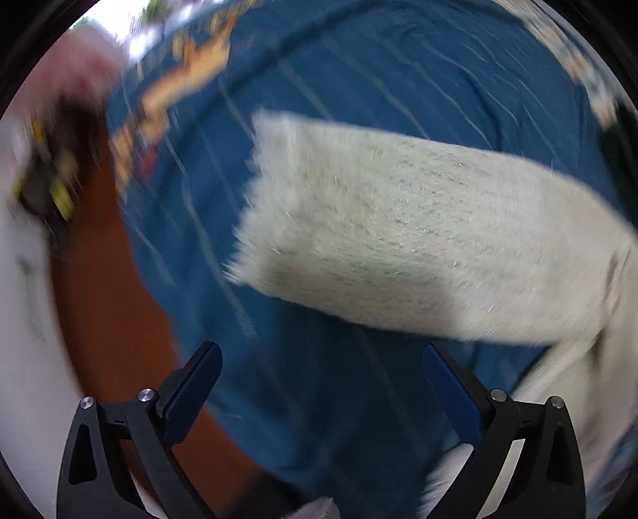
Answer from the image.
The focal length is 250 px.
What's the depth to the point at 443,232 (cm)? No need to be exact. Approx. 16 cm
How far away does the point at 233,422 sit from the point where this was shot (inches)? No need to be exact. Approx. 6 in
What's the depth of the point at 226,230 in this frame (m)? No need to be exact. Approx. 0.17 m
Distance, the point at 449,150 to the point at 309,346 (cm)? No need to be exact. Approx. 19 cm
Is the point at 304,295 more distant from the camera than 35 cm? No
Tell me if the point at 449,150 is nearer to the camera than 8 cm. No
